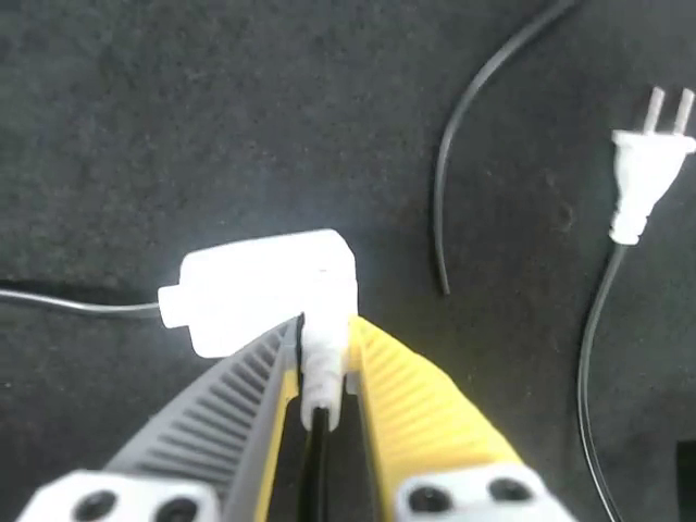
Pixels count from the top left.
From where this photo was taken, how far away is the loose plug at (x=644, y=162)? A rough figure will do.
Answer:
About 18 cm
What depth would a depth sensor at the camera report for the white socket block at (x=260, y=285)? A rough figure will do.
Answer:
About 14 cm
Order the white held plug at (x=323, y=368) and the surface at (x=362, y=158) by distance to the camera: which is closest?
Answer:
The white held plug at (x=323, y=368)
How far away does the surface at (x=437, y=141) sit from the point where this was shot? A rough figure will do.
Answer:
About 16 cm
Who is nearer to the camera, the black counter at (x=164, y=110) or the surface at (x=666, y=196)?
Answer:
The black counter at (x=164, y=110)
